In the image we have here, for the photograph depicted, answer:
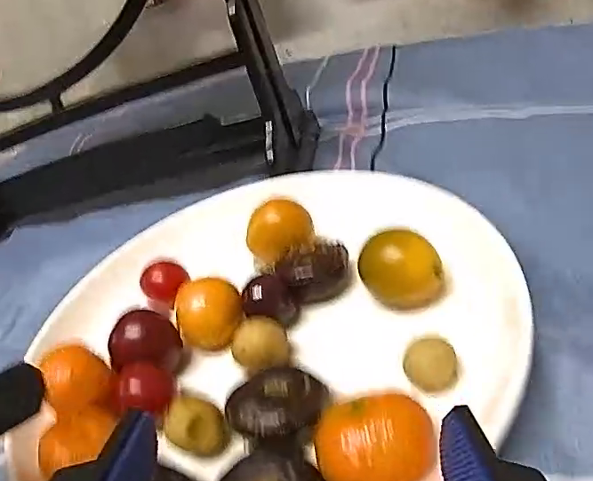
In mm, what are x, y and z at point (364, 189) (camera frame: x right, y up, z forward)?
(39, 30, 315)

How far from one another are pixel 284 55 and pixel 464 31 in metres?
0.359

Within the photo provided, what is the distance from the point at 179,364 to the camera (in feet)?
0.904

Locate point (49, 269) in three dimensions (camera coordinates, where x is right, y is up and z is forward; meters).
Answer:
(-0.200, -0.021, 0.411)

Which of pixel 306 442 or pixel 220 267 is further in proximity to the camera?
pixel 220 267

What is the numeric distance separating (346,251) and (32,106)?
0.939 ft

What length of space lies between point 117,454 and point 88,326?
229 millimetres

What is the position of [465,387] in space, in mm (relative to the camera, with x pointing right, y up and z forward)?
(68, -59, 208)

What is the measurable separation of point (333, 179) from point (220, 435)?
16.9 cm

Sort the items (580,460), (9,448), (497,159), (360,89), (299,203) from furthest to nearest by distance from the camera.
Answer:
1. (360,89)
2. (497,159)
3. (299,203)
4. (9,448)
5. (580,460)

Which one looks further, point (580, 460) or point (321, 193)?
point (321, 193)

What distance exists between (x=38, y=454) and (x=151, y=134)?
266 millimetres

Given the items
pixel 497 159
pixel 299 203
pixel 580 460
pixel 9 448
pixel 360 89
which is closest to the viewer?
pixel 580 460

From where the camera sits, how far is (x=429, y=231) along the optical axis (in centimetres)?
28.0

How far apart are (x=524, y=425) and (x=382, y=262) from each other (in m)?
0.097

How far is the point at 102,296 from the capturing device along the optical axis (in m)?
0.318

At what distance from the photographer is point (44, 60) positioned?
0.378 m

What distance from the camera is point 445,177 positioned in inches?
13.81

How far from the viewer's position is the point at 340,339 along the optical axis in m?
0.260

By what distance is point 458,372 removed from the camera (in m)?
0.218

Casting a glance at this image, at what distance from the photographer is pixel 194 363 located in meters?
0.275

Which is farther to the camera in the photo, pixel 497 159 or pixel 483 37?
pixel 483 37

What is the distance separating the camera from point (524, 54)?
0.465 metres
